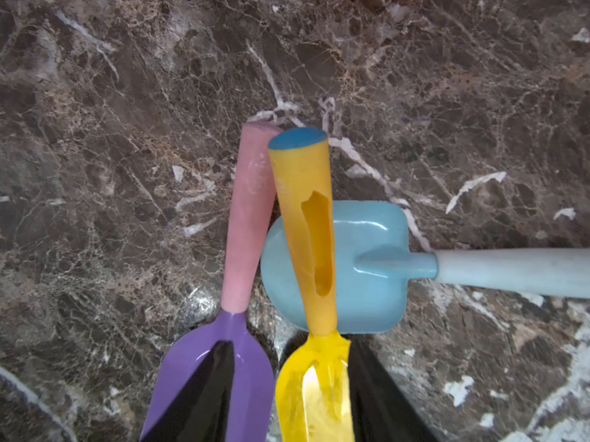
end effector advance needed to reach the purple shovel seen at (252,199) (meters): 0.066
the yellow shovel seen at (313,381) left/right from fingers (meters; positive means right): +0.015
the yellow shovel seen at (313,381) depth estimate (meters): 0.167
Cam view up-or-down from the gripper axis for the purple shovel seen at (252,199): up
